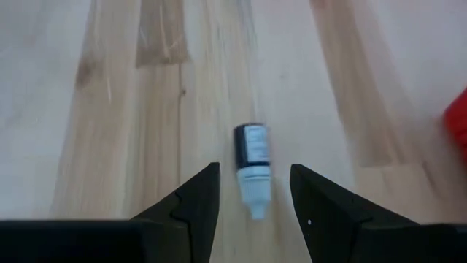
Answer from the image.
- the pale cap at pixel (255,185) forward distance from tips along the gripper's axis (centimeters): 0.8
